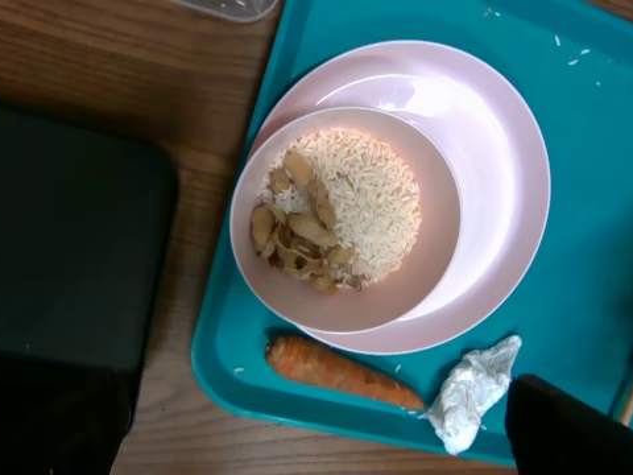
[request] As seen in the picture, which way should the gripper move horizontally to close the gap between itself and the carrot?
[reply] Left
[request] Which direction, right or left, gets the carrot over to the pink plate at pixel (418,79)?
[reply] Right
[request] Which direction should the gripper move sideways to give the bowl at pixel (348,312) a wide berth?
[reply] Left
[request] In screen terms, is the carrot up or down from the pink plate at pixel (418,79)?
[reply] Down
